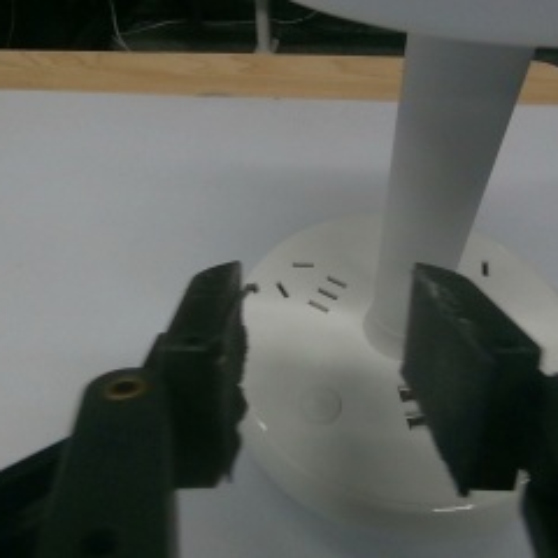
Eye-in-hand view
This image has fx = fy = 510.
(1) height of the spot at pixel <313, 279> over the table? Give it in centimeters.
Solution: 3.1 cm
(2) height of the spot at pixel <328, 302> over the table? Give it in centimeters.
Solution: 3.1 cm
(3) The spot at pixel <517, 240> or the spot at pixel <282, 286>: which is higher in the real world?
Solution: The spot at pixel <282, 286>
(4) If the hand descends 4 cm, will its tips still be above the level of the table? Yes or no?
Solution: Yes
